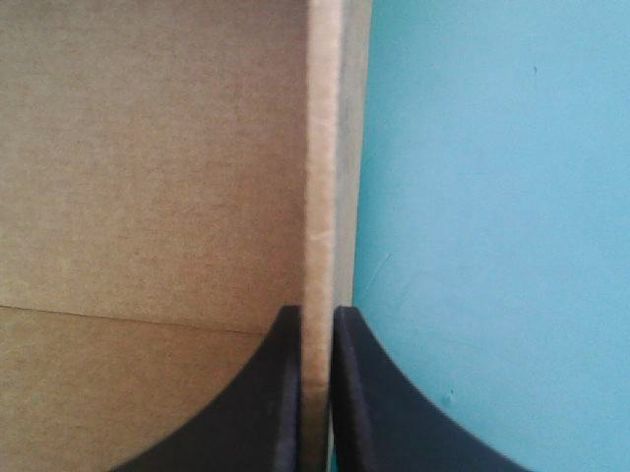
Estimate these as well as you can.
> How far into the scene is pixel <112, 161>, counting from the camera? In cm, please. Roughly is fine.
In camera coordinates, pixel <112, 161> has a depth of 22 cm.
> What depth does the camera see pixel <44, 262> at? In cm, please. Roughly is fine.
Relative to the camera, pixel <44, 262> sits at a depth of 23 cm.
> How far would I have to move to get from pixel <578, 437> to pixel <175, 125> in a straight line? In cm, please. Roughly is fine.
The real-world distance between pixel <578, 437> and pixel <175, 125> is approximately 21 cm.
> Which is more close to camera, pixel <368, 163> or pixel <222, 144>?
Comparing pixel <368, 163> with pixel <222, 144>, the nearer to the camera is pixel <222, 144>.
> Guess how far pixel <572, 230> is from the lens. In cm, please. Roughly is fine.
From the viewpoint of this photo, pixel <572, 230> is 23 cm away.
